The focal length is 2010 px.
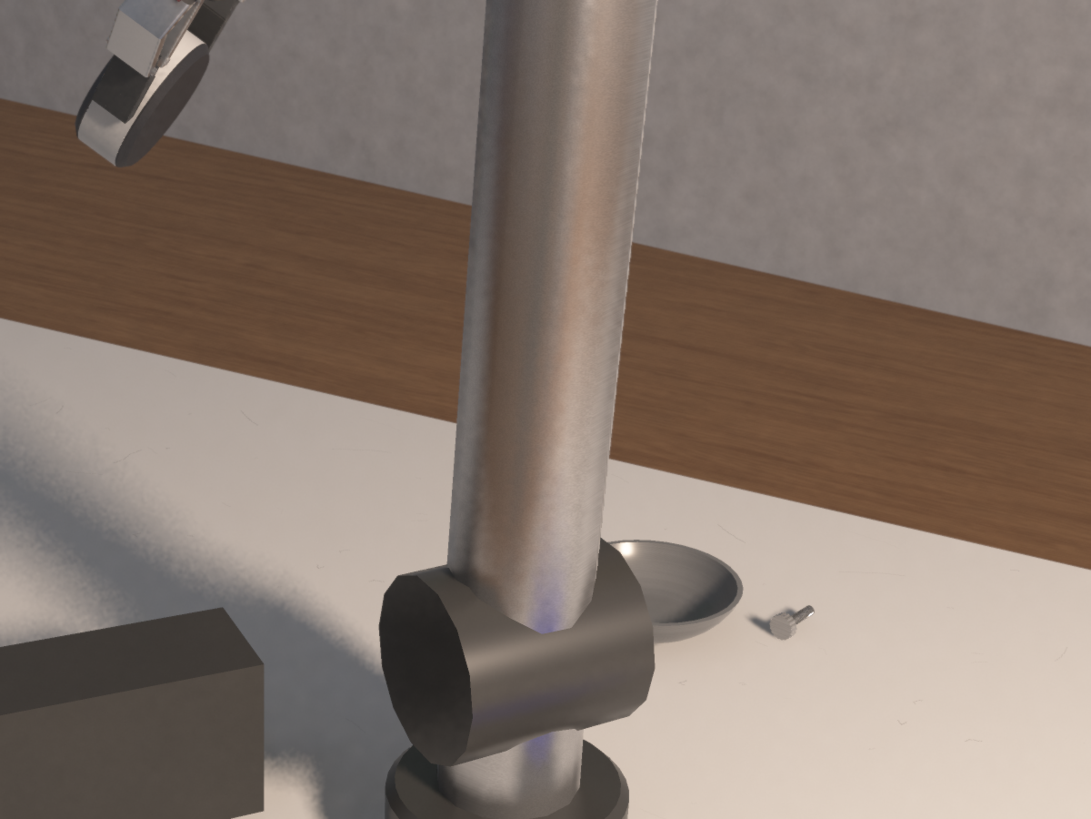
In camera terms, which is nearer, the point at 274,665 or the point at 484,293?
the point at 484,293

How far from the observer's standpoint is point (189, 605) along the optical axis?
42.88 inches

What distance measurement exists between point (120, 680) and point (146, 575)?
0.843 feet

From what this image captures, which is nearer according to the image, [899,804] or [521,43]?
[521,43]

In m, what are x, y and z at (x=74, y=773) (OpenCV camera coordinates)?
(-0.202, 0.156, 0.861)

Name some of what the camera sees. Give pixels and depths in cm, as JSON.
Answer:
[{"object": "bolt", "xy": [788, 622], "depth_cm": 108.2}]

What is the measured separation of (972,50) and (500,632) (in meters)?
3.12

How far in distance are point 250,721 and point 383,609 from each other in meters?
0.09

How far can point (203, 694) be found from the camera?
0.88 meters

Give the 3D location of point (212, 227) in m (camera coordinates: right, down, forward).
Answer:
(-0.694, -0.379, 4.181)

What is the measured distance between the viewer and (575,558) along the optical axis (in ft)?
2.67

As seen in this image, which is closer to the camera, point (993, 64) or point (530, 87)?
point (530, 87)

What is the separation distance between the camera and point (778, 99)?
396.7 centimetres

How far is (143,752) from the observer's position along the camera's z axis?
0.87 metres

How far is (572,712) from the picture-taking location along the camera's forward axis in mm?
838

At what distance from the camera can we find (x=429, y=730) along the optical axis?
84.2 centimetres

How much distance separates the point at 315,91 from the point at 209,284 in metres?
0.86

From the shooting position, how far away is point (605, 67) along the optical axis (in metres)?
0.72
